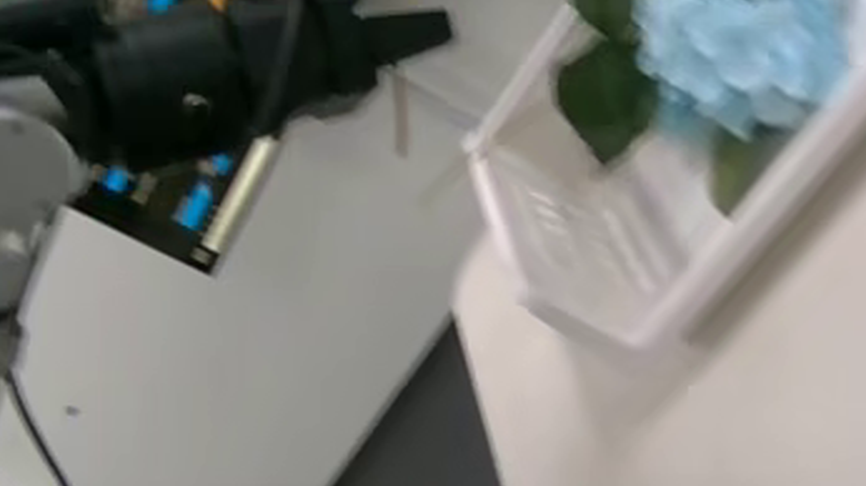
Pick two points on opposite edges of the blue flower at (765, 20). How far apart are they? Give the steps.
Physical size: about 14.1 cm
Opposite edges: (638, 34), (847, 12)
Size in pixels = sqrt((847 - 638)^2 + (34 - 12)^2) = 210 px
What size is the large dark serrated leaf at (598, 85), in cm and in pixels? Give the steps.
Physical size: about 7.5 cm
Opposite edges: (579, 57), (634, 137)
Size in pixels = sqrt((634 - 579)^2 + (137 - 57)^2) = 97 px
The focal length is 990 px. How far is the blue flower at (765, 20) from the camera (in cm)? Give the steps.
Distance from the camera = focal length * physical size / size in pixels = 990 * 14.1 / 210 = 66.5 cm
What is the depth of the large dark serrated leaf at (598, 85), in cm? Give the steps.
Distance from the camera = focal length * physical size / size in pixels = 990 * 7.5 / 97 = 76.5 cm
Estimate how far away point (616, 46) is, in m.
0.729
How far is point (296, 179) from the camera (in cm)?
246.4
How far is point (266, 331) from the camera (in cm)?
267.3
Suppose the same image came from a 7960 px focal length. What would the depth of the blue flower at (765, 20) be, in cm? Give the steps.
Distance from the camera = focal length * physical size / size in pixels = 7960 * 14.1 / 210 = 534.5 cm
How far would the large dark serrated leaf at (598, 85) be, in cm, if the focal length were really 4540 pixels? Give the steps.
Distance from the camera = focal length * physical size / size in pixels = 4540 * 7.5 / 97 = 351.0 cm
